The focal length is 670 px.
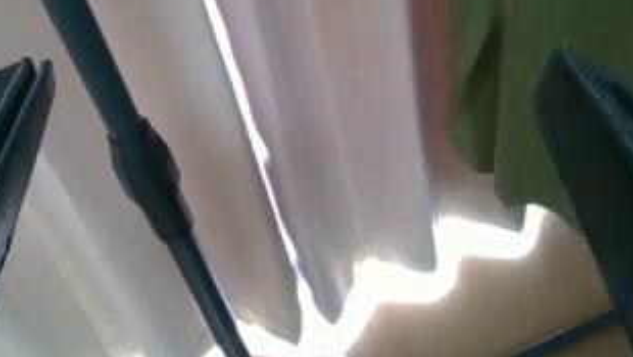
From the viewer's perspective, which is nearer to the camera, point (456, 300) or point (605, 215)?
point (605, 215)

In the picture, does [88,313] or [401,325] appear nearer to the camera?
[88,313]

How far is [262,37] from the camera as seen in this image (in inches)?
23.44

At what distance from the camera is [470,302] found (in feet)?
3.610

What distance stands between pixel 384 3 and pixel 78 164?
0.334m

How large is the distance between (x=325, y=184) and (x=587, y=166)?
64.5 cm

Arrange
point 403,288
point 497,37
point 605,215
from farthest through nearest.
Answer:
point 403,288
point 497,37
point 605,215

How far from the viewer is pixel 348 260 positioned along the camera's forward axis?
0.911m

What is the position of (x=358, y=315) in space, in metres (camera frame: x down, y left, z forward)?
(0.204, -0.060, 1.047)

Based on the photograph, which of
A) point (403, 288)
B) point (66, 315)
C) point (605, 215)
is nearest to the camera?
point (605, 215)

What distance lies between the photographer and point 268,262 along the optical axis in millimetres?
830

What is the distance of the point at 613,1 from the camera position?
0.439 metres

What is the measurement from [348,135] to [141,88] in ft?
0.827

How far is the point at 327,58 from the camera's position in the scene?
0.658 m

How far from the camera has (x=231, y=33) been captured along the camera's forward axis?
1.886ft

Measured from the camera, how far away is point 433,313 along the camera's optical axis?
1096mm

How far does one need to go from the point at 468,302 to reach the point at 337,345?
8.61 inches

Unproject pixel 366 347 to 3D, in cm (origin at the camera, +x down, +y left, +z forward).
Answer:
(25.8, -7.3, 107.2)

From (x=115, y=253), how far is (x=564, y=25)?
50.7 cm

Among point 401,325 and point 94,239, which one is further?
point 401,325

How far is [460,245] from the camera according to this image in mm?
1092

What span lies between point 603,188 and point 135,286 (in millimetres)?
710

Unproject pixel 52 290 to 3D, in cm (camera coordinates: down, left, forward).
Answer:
(12.6, 29.7, 73.3)
